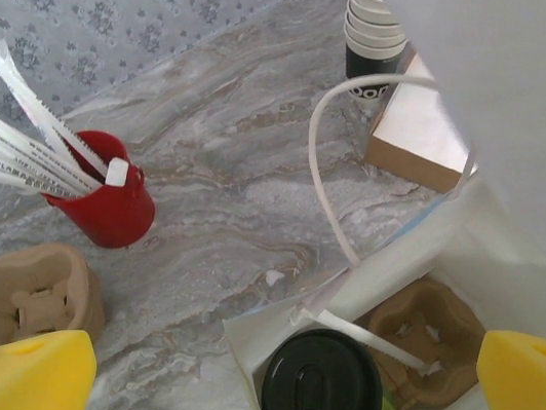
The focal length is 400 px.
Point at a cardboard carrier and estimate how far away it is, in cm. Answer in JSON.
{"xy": [438, 330], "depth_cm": 42.6}
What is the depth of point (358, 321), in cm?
40.8
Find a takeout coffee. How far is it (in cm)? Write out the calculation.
Location: (320, 389)
Edge pixels: (261, 387), (382, 387)
Apparent span = 382 - 261 = 121 px
Real span ≈ 8.5 cm
Distance = focal length × real span / apparent span = 400 × 8.5 / 121 = 28.1 cm
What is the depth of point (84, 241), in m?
0.507
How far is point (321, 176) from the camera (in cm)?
54.5
